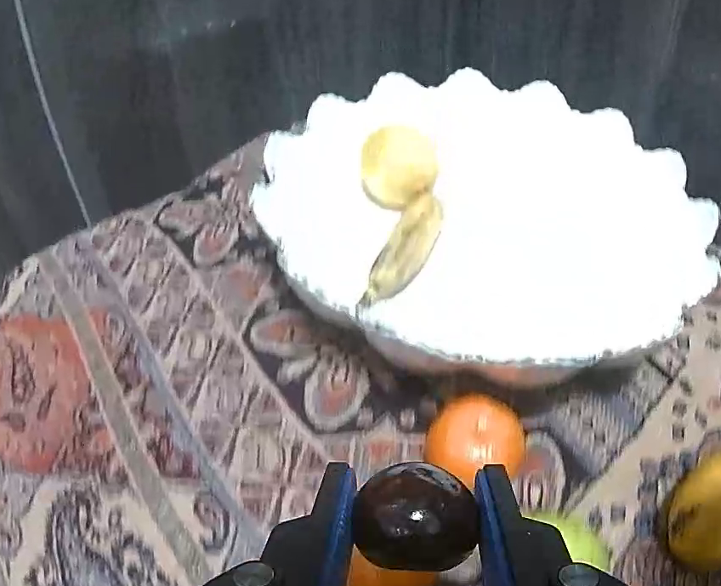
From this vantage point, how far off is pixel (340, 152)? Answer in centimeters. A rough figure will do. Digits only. 36
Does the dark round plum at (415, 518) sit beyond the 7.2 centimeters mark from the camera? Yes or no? Yes.
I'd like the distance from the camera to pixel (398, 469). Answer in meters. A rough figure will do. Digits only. 0.11
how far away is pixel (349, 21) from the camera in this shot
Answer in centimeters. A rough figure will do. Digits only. 48
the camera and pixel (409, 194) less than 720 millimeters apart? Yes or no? Yes.
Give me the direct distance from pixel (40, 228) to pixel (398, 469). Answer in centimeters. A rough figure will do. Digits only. 43
